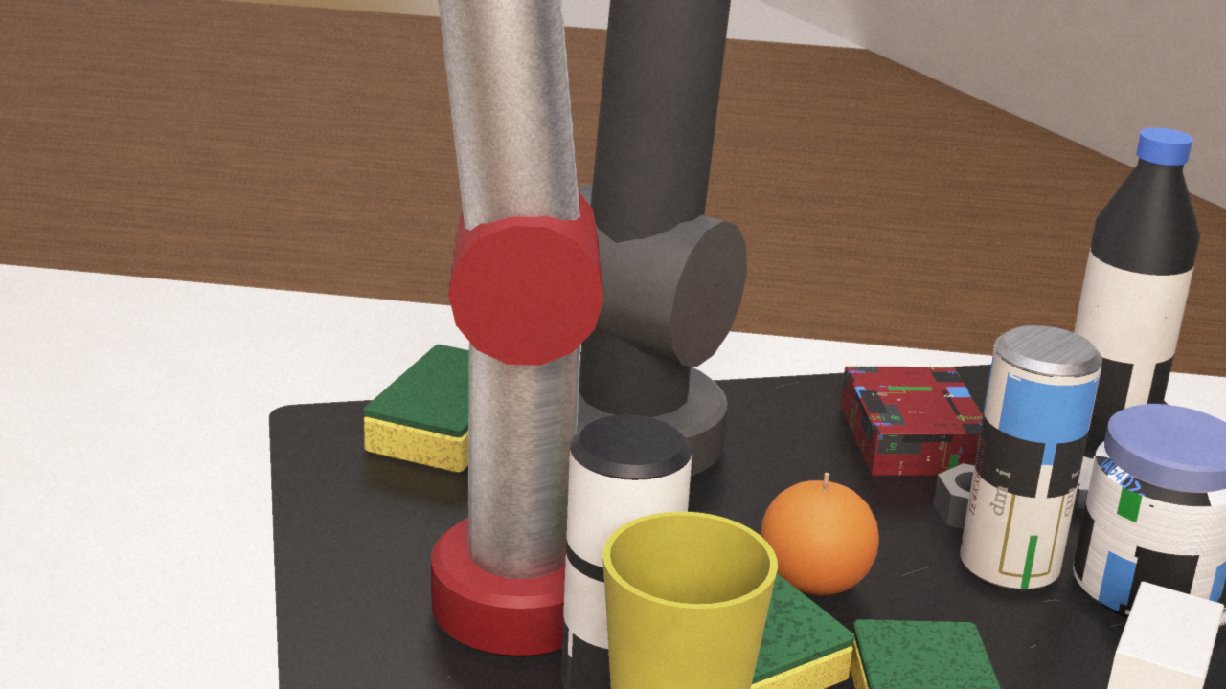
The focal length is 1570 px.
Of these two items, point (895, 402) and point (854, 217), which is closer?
point (895, 402)

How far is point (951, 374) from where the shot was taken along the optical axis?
0.992 metres

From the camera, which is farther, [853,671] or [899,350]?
[899,350]

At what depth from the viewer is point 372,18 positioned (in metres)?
5.358

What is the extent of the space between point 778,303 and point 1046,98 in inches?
64.31

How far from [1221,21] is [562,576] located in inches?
143.19

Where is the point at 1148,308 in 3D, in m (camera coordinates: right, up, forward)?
(0.322, 0.022, 0.943)

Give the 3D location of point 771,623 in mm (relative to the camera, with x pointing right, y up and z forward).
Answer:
(75, -133, 745)

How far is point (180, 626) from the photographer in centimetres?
76.7

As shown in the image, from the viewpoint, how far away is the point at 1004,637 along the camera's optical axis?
789 mm

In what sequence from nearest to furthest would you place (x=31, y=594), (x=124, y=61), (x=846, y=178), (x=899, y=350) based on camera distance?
(x=31, y=594)
(x=899, y=350)
(x=846, y=178)
(x=124, y=61)

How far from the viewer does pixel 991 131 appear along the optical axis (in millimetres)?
4507

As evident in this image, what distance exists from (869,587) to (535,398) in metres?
0.228

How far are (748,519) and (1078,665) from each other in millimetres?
197

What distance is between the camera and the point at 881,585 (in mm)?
826

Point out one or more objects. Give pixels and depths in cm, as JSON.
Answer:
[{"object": "can", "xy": [1030, 456], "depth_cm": 78.8}, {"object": "box", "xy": [1166, 641], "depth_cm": 71.2}]

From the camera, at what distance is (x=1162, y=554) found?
0.781 m

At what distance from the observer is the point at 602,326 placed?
884 millimetres
